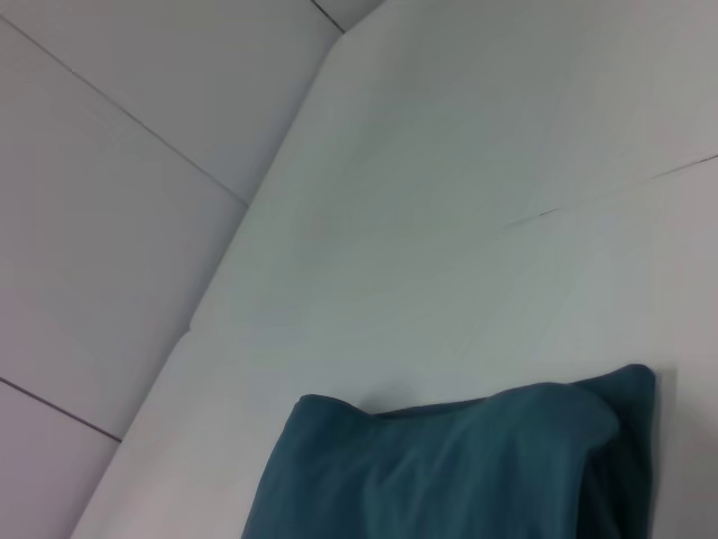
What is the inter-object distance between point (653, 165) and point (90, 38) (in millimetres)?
820

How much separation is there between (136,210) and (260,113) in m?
0.28

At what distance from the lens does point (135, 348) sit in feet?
3.11

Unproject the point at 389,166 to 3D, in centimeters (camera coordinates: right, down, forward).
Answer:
(2.7, -11.3, 71.9)

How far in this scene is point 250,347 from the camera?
0.73 m

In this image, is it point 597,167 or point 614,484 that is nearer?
point 614,484

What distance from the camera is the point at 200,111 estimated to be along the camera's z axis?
1054 mm

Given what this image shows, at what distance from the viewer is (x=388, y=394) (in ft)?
1.58

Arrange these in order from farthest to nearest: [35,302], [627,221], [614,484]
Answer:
[35,302]
[627,221]
[614,484]

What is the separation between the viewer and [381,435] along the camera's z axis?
1.447 ft

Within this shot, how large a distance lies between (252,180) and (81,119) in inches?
10.58

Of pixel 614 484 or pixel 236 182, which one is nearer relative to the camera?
pixel 614 484

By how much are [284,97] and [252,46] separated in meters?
0.09

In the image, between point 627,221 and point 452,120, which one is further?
point 452,120

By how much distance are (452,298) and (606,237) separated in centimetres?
12.3

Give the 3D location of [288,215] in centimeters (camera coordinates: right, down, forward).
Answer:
(-9.9, -7.6, 88.5)

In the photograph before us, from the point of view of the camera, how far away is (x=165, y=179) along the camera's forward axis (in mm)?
1007

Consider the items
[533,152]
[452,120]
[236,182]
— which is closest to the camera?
[533,152]

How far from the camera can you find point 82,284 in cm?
91.5

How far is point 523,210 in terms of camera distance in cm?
48.7

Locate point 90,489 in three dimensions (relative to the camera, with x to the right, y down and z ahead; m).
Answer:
(-0.352, 0.277, 0.881)

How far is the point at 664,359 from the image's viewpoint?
328 mm

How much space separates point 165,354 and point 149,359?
0.074ft
